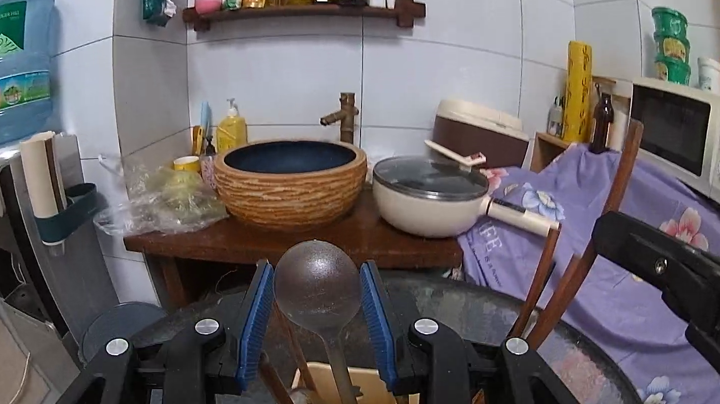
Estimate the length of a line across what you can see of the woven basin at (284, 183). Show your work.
Real span ~ 33.0 cm
Edge pixels: (216, 184), (362, 184)
Span in the image = 362 - 216 = 146 px
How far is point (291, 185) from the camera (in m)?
0.607
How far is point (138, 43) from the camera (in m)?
0.640
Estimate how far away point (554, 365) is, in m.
0.290
